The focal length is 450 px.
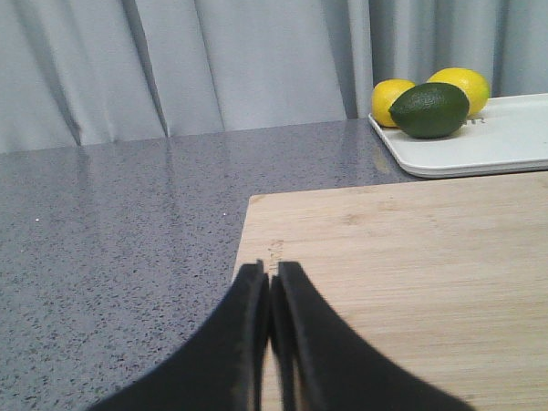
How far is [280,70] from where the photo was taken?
2.053 feet

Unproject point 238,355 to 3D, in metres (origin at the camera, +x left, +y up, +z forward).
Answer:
(0.006, -0.023, 0.071)

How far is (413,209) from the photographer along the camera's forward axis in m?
0.325

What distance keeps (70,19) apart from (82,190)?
258 millimetres

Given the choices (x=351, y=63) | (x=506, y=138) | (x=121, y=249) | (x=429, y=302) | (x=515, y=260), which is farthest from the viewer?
(x=351, y=63)

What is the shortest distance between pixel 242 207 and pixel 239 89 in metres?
0.292

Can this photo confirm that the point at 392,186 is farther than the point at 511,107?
No

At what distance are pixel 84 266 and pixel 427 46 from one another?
0.543m

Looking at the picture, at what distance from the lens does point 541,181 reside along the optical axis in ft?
1.145

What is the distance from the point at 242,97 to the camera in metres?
0.640

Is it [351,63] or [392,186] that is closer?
[392,186]

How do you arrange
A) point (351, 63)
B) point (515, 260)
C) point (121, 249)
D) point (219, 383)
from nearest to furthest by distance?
1. point (219, 383)
2. point (515, 260)
3. point (121, 249)
4. point (351, 63)

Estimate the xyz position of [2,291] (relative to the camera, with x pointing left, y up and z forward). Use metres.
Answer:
(0.187, -0.059, 0.313)

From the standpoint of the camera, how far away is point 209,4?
58.8 centimetres

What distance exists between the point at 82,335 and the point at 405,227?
0.209 m

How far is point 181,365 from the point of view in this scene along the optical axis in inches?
2.67

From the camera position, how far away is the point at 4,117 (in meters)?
0.642

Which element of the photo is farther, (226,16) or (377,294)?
(226,16)

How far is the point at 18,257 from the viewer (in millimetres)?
357

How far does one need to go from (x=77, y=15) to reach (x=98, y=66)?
0.221ft

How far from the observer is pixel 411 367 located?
0.190 m

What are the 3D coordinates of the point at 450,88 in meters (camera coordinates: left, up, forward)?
(-0.190, 0.126, 0.485)

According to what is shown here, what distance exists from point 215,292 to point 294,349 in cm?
20.9
